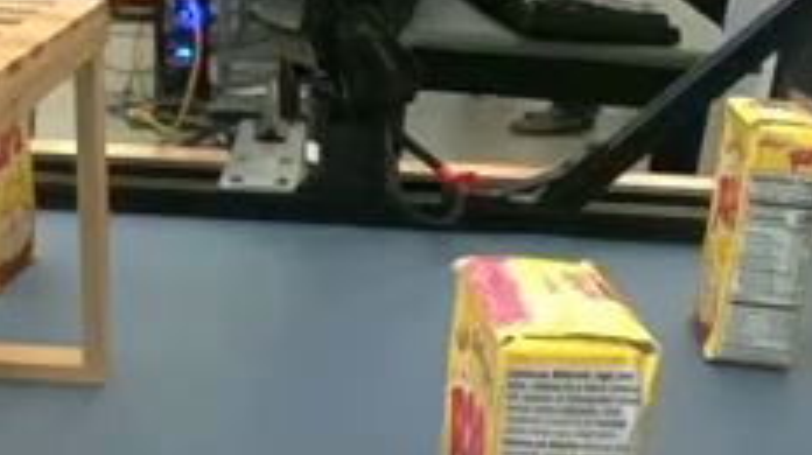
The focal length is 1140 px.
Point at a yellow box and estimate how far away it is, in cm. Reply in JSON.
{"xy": [775, 145], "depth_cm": 53.1}
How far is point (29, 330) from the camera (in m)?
0.569
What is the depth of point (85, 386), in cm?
51.7
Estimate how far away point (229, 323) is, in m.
0.590
